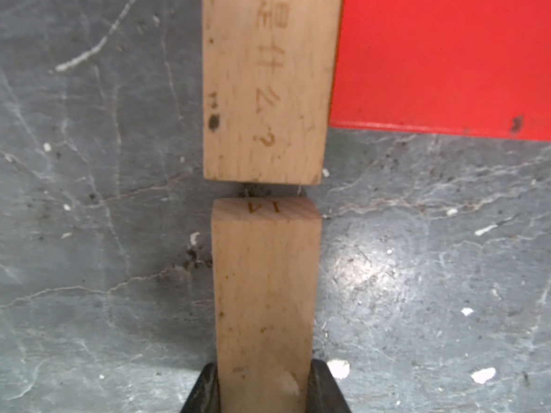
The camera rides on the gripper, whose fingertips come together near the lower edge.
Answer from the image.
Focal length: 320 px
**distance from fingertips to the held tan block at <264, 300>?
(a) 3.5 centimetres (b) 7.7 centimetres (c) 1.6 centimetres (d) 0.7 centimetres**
a

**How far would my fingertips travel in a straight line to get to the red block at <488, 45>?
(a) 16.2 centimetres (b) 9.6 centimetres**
b

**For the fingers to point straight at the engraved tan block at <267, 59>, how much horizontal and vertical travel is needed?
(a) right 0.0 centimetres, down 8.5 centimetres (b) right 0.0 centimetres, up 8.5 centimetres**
b

